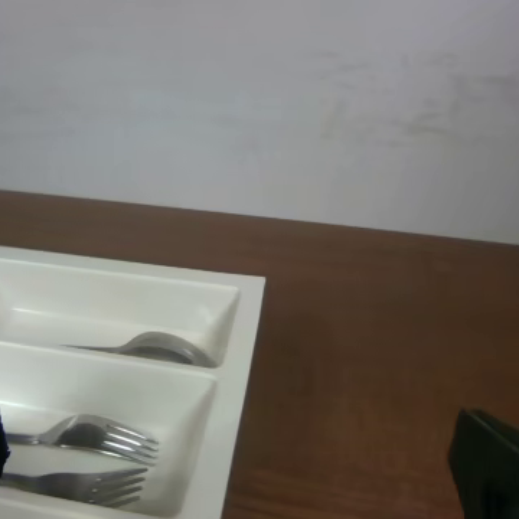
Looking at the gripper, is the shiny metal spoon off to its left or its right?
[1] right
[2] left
[2]
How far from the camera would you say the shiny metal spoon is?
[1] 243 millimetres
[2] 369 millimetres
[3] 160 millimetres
[2]
